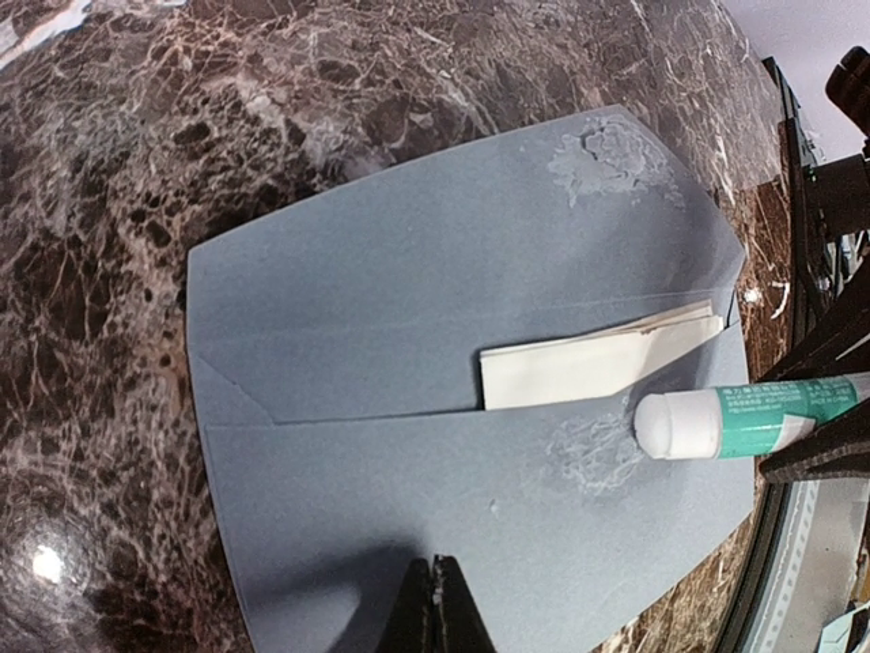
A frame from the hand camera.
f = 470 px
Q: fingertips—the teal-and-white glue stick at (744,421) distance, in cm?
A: The teal-and-white glue stick at (744,421) is 9.9 cm away.
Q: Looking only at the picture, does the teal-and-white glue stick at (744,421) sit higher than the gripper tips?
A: Yes.
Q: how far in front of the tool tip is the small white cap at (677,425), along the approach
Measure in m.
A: Still 0.038 m.
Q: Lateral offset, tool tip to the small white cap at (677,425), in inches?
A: I'd say 2.9 in to the right.
